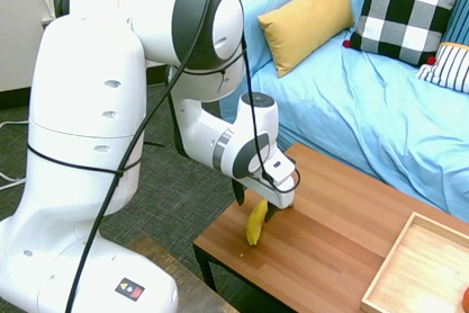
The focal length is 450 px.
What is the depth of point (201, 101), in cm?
72.8
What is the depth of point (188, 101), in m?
0.761
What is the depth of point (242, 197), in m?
1.149
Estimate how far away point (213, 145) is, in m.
0.865
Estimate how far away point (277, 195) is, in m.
1.020
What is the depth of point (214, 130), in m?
0.874
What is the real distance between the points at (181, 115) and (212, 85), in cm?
17.4
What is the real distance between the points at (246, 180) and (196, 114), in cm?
27.7
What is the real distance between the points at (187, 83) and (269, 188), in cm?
37.7
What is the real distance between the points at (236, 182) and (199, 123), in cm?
27.5
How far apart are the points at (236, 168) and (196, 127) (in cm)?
10.9
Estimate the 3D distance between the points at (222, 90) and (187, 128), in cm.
20.1
